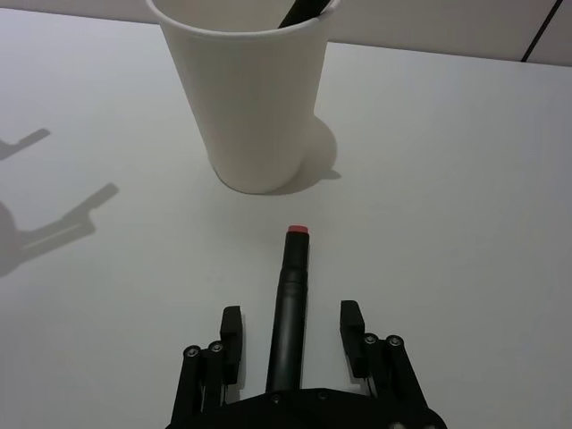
- depth of point (450, 207) (centimeters): 23.0
- depth difference (point (437, 87) farther than point (92, 208)) (centimeters): 7.1
- nearer item, point (34, 14) vs point (425, 286): point (425, 286)
